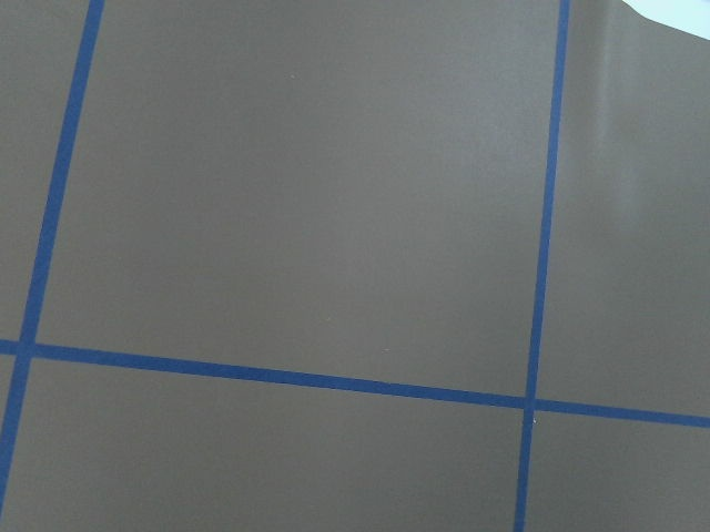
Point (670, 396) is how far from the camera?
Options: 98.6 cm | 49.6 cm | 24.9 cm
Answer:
49.6 cm
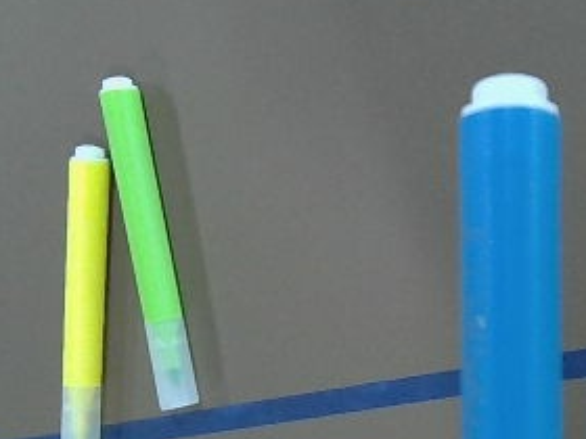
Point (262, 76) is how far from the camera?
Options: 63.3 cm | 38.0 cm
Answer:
38.0 cm
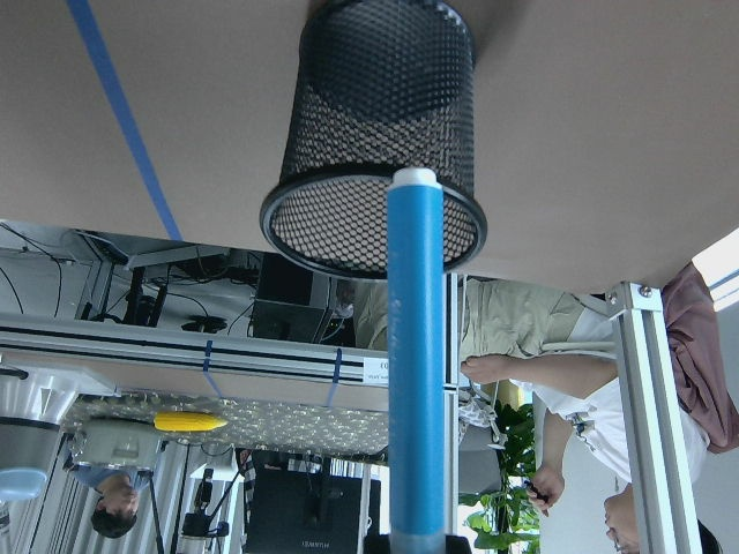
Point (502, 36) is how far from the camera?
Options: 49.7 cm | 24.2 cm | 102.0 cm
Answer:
24.2 cm
